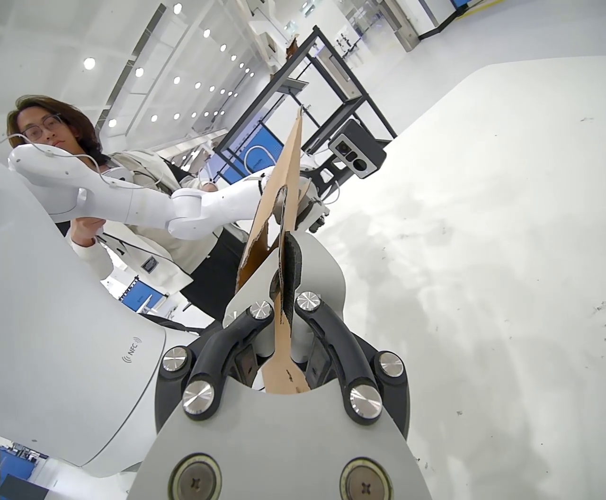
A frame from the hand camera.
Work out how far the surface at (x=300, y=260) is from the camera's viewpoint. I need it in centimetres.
10.3 cm.

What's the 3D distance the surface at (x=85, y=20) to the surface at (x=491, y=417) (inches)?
165.5 in.

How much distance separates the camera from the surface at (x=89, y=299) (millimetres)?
295 mm.

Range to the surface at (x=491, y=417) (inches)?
6.5 in.

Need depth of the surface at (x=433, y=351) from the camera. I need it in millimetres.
231 mm.

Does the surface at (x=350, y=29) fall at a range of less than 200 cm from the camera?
Nope.

